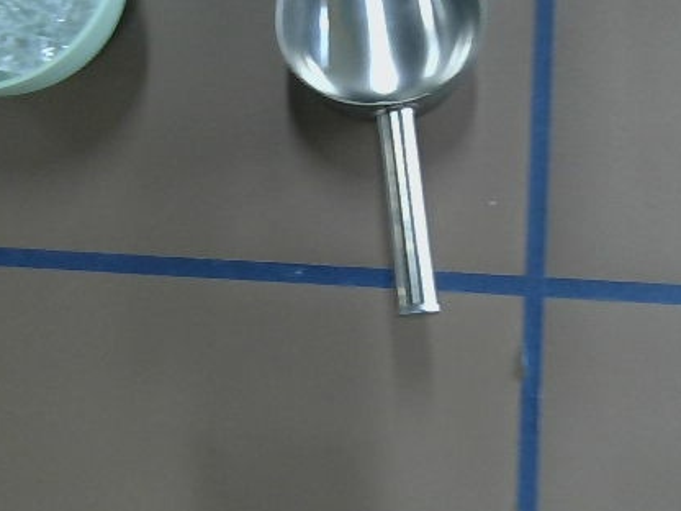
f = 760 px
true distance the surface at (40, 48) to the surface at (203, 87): 7.9 cm
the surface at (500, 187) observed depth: 38.0 cm
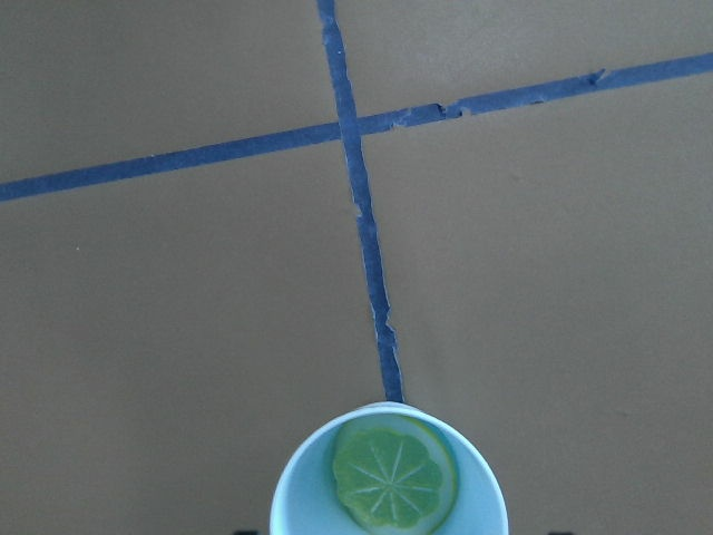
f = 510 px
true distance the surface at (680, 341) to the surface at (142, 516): 27.6 cm
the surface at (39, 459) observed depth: 25.8 cm
